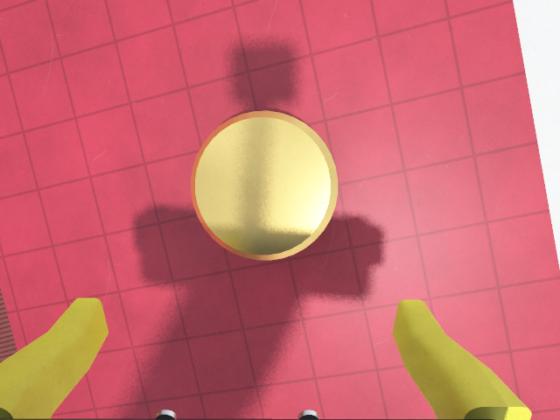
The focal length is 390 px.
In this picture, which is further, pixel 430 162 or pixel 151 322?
pixel 151 322

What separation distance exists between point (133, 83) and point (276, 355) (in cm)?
20.5

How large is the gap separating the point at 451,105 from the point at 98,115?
227 millimetres

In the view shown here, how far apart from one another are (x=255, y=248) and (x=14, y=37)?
223 mm

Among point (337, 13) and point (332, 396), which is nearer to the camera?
point (337, 13)

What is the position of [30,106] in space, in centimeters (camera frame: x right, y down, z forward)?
(-17.3, -7.2, 27.0)

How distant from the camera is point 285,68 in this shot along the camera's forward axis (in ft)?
0.800

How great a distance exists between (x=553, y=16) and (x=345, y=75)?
121 mm

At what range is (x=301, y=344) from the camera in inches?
10.21

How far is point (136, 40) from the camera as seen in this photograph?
0.837 ft

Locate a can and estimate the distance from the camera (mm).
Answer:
(264, 185), 217 mm

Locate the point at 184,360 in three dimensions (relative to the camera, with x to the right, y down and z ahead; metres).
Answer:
(-0.067, 0.105, 0.272)

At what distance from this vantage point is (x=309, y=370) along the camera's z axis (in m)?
0.260

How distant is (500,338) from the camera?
0.242m

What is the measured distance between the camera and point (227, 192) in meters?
0.220

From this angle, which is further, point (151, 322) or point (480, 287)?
point (151, 322)

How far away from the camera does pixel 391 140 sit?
23.9 centimetres

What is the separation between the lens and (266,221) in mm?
219
